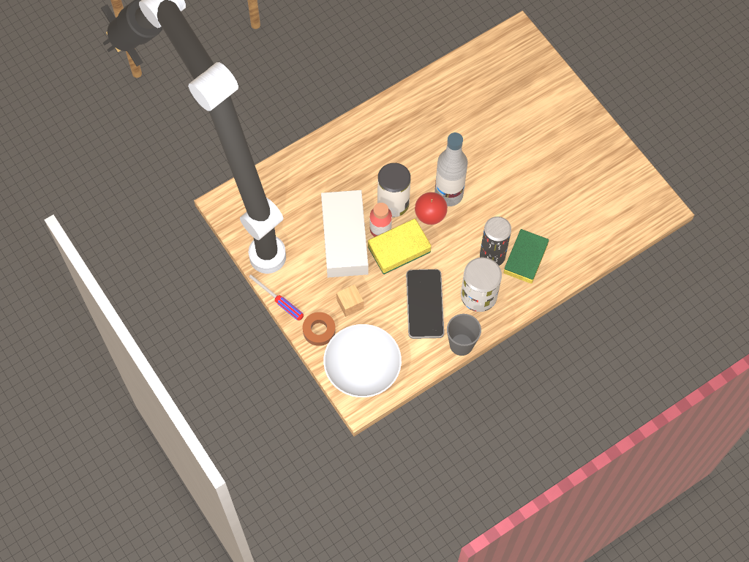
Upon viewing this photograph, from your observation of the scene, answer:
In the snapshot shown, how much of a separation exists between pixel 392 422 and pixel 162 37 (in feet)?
4.47

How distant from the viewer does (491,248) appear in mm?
2750

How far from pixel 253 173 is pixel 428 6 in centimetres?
179.6

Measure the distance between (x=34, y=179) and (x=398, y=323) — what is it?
157.4 cm

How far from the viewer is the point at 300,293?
110.64 inches

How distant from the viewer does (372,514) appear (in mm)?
3563

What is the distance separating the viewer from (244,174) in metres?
2.52

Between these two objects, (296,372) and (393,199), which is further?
(296,372)

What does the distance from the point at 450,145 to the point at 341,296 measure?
36.8 centimetres

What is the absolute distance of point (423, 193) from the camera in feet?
9.51

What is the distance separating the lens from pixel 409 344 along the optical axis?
9.080ft

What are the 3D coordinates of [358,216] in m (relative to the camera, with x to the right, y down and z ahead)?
(-0.033, -0.130, 2.824)

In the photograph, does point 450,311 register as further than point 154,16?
Yes

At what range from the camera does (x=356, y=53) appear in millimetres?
4107

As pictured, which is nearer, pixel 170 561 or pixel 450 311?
pixel 450 311

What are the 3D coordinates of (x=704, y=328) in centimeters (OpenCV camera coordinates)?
(89.0, 12.9, 376.7)

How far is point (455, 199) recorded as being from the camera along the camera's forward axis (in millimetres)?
2862

